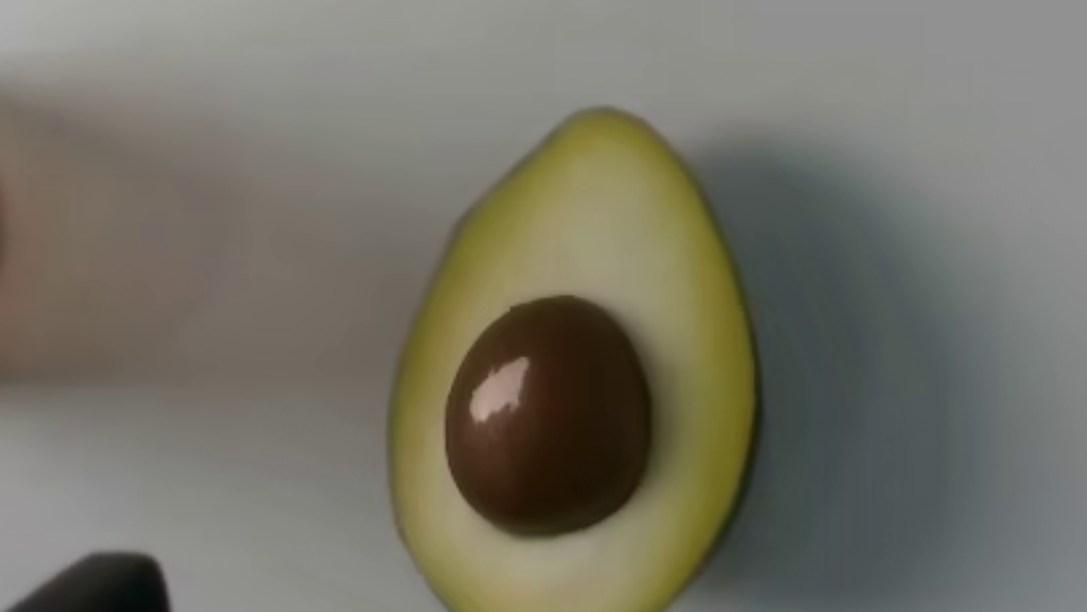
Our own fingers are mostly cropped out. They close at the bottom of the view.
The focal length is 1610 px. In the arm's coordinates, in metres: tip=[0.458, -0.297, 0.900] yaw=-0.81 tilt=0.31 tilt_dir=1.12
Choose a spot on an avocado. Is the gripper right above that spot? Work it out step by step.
Avocado: at (573, 401)
Going straight down, the gripper lands at: (883, 254)
Gap right in the picture ≈ -0.049 m
Gap up in the picture ≈ -0.017 m
Picture right, in the arm's axes = (cos(yaw), sin(yaw)) = (cos(-0.81), sin(-0.81)) = (0.689, -0.724)
Picture up, in the arm's axes = (-sin(yaw), cos(yaw)) = (0.724, 0.689)
Move = gap right × picture right + gap up × picture up = -0.049 × (0.689, -0.724) + (-0.017) × (0.724, 0.689) = (-0.046, 0.024) m
Target = tip + move = (0.458, -0.297) + (-0.046, 0.024) = (0.412, -0.273) m
Length of the move = √((-0.046)² + 0.024²) = 0.052 m
Lined up (within 0.02 m)? 0.052 ≥ 0.02, so no
